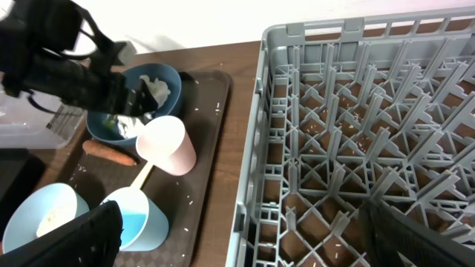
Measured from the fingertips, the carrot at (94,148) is 18 in away.
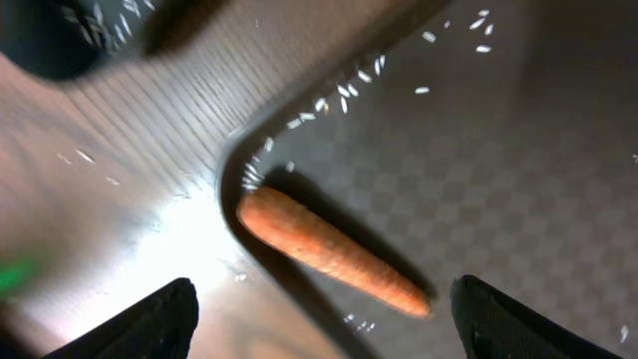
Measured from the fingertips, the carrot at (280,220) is 3 in away.
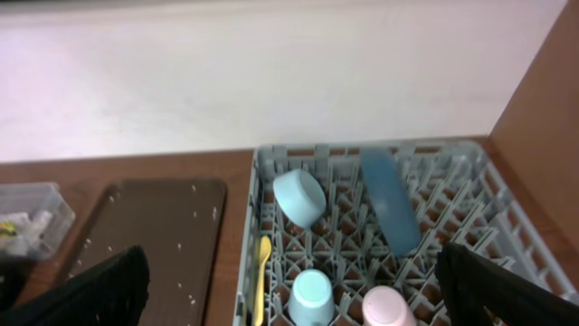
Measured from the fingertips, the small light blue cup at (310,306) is 14 in away.
